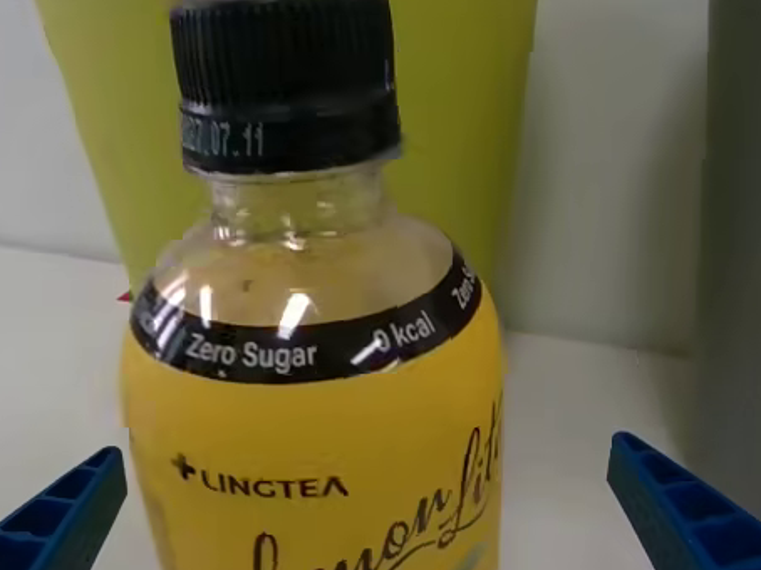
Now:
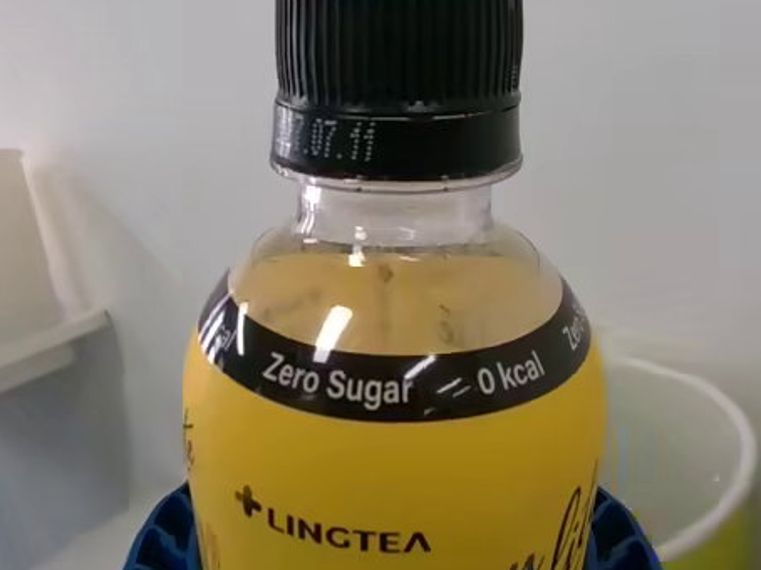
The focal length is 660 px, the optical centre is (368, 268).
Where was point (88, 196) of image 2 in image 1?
out of view
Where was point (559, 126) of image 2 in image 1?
out of view
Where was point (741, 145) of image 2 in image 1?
out of view
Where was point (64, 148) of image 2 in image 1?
out of view
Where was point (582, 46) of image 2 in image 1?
out of view
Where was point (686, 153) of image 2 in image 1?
out of view
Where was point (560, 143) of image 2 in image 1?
out of view
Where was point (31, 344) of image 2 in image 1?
out of view
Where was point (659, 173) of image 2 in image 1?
out of view
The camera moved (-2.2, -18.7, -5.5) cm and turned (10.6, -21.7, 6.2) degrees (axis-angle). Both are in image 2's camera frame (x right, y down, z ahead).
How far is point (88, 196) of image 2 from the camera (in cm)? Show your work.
Match in image 1: out of view, so can't triangulate
Depth ~ 73.3 cm
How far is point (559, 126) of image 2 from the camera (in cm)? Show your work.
Match in image 1: out of view, so can't triangulate
Depth ~ 35.5 cm
